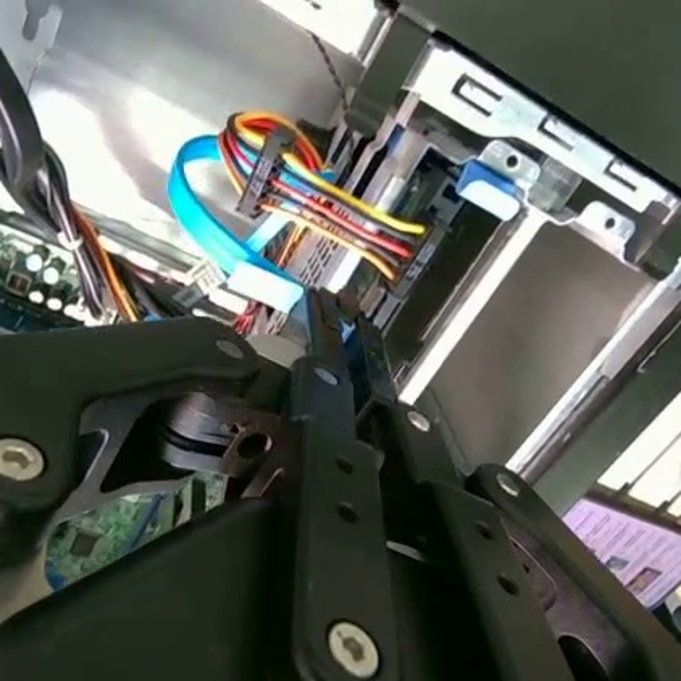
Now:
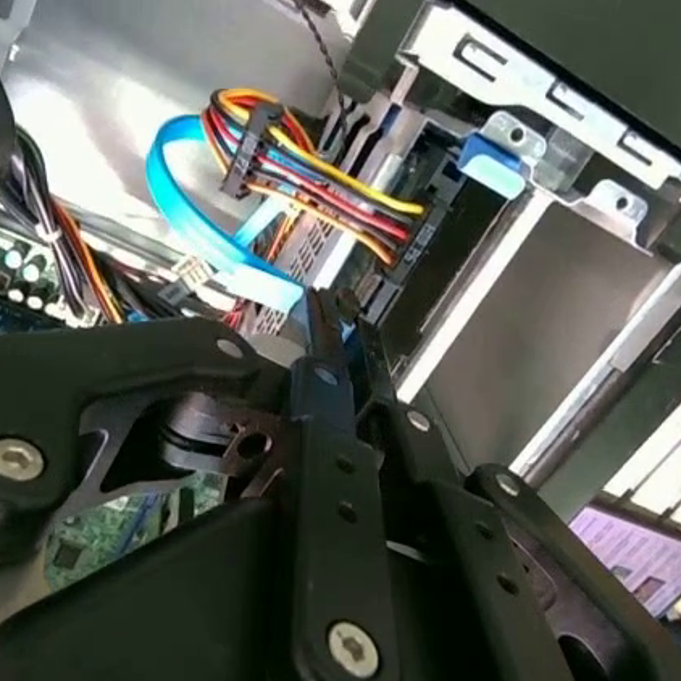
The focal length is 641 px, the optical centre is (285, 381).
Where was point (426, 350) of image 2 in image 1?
[428, 356]
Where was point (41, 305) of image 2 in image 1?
[60, 307]
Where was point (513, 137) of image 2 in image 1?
[509, 164]
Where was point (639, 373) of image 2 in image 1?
[626, 381]
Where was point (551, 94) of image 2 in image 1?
[542, 127]
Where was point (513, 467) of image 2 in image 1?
[510, 464]
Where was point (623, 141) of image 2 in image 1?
[610, 169]
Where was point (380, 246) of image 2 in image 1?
[383, 262]
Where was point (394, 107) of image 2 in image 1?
[399, 127]
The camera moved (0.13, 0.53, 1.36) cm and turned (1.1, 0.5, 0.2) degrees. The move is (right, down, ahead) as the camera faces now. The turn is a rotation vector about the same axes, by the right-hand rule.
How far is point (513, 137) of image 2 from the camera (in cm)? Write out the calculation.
Match in image 1: (509, 164)
Lens distortion: small
With the camera's turn undone = (509, 164) rotated by (-1.1, -0.5, -0.2) degrees = (501, 177)
Parallax in y = 177 - 137 = 40 px
Pixels from centre = 177 - 381 = -204 px
Depth = (focal length * move down - pixels from centre * move ahead) / parallax = (641 * 0.53 - (-204) * 1.36) / 40 = (339.73 - (-277.44)) / 40 = 617.17 / 40 = 15.4 cm
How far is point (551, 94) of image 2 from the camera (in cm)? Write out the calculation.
Match in image 1: (542, 127)
Lens distortion: small
With the camera's turn undone = (542, 127) rotated by (-1.1, -0.5, -0.2) degrees = (533, 141)
Parallax in y = 141 - 94 = 47 px
Pixels from centre = 141 - 381 = -240 px
Depth = (focal length * move down - pixels from centre * move ahead) / parallax = (641 * 0.53 - (-240) * 1.36) / 47 = (339.73 - (-326.4)) / 47 = 666.13 / 47 = 14.2 cm
